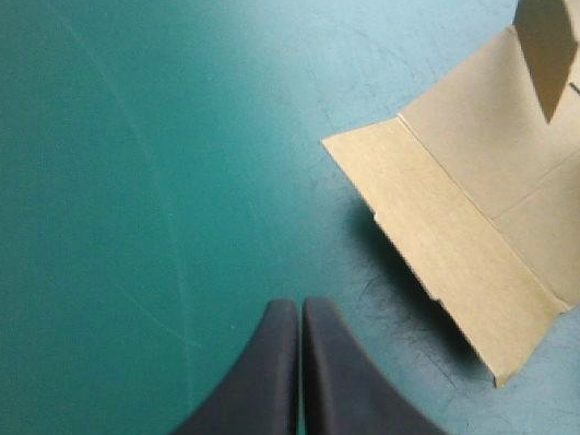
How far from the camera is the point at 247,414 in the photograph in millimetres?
75

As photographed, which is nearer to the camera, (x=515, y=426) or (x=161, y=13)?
(x=515, y=426)

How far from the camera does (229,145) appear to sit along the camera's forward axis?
1.519ft

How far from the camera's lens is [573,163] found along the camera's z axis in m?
0.36

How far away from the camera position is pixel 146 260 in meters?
0.45

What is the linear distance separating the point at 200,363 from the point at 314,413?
0.34 meters

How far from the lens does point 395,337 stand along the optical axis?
0.40 m

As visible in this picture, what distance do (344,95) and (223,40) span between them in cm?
13.0

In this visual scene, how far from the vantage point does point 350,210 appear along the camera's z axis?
427 mm

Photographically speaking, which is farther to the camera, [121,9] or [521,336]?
[121,9]

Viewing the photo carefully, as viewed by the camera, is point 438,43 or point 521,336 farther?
point 438,43

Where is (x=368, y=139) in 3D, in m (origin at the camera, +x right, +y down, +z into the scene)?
(0.055, -0.055, 0.376)

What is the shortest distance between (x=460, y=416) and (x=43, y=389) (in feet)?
1.03

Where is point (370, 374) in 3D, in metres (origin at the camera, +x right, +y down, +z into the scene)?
(0.013, 0.024, 0.086)

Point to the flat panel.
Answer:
[463, 256]

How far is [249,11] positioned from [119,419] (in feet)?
1.20

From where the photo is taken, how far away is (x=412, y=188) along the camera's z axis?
1.190 ft

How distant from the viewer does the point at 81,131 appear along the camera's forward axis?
0.50 metres
